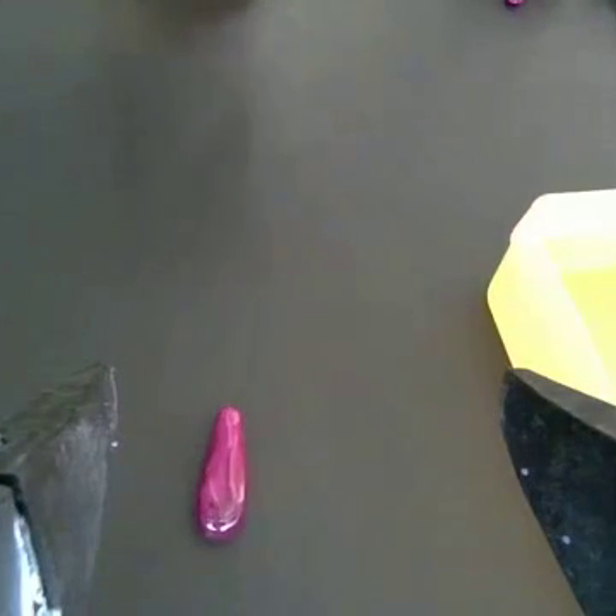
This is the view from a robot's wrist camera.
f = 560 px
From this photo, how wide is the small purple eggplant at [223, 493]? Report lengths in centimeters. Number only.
1.8
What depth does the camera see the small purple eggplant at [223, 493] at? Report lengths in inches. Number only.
8.9
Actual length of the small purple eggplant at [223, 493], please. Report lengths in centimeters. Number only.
5.5
